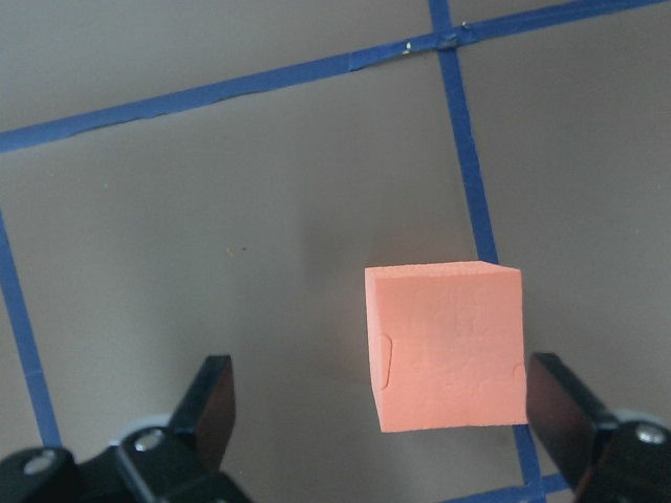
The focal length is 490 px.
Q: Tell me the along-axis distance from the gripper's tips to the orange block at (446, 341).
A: 0.03 meters
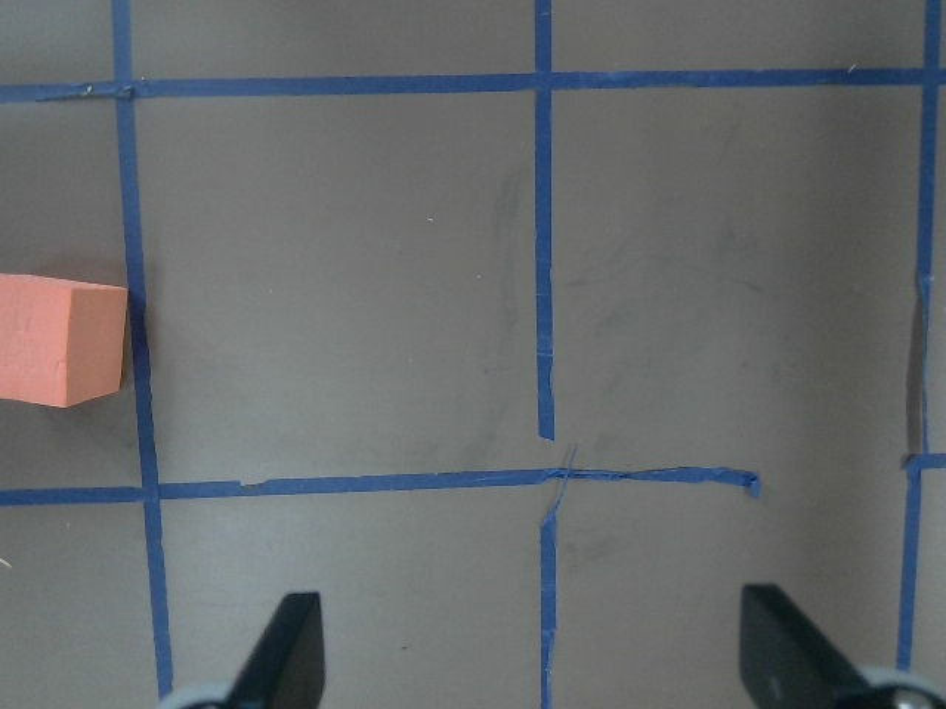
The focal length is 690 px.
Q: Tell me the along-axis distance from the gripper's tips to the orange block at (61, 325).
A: 0.19 meters
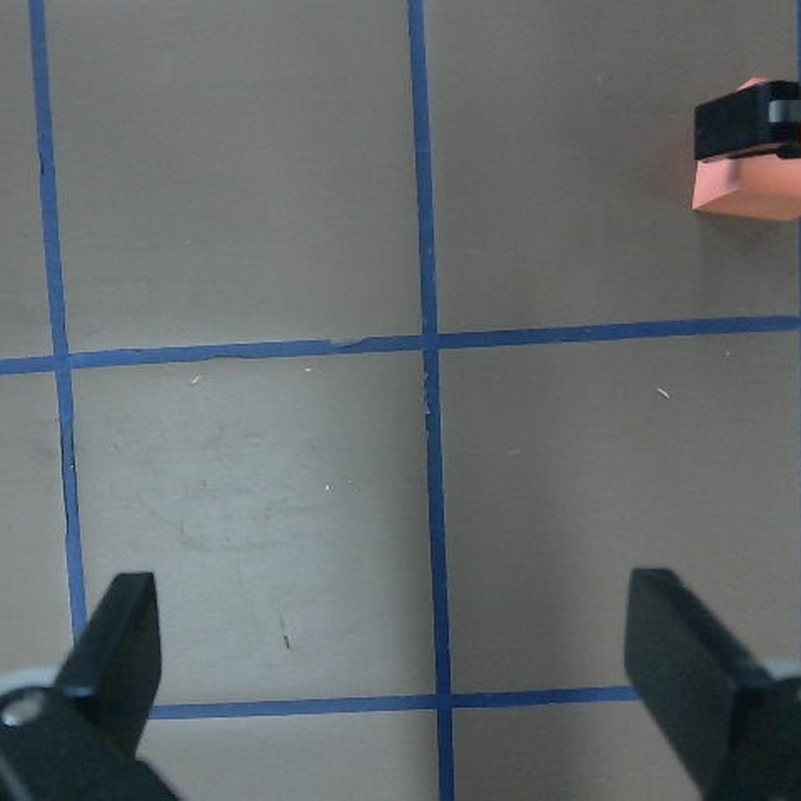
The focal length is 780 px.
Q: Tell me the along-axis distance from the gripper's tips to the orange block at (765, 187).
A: 0.30 meters
